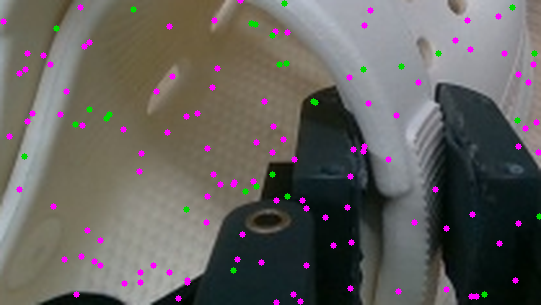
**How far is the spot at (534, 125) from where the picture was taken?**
7.1 inches.

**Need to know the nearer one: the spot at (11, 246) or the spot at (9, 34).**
The spot at (9, 34).

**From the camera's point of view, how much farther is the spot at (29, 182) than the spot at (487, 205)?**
2.4 inches.

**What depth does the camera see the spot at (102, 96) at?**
5.6 inches.

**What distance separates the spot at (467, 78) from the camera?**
4.9 inches.

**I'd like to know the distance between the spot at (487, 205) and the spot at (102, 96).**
3.9 inches.

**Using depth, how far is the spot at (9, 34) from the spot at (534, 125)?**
6.1 inches.

